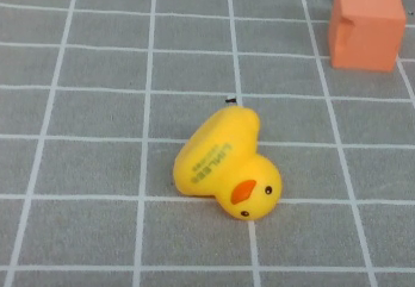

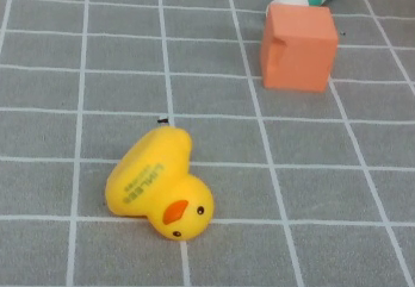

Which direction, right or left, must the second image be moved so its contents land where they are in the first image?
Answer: Right
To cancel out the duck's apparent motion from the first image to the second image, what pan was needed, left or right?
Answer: Left
